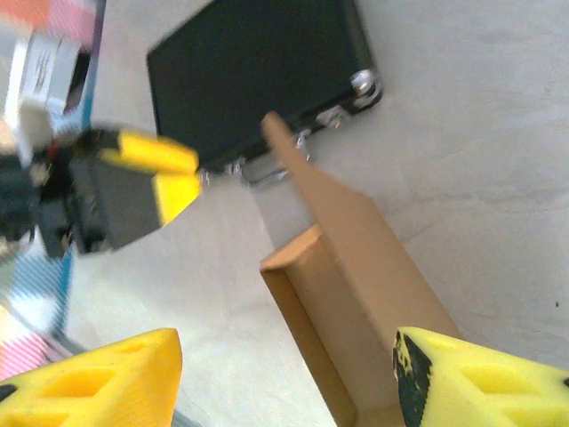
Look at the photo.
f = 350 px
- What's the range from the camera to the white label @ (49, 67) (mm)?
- Around 195 mm
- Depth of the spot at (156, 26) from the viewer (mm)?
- Around 601 mm
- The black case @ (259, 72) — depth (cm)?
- Around 39.0 cm
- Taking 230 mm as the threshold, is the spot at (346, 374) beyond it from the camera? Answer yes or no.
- Yes
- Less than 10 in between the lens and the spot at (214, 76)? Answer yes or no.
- No
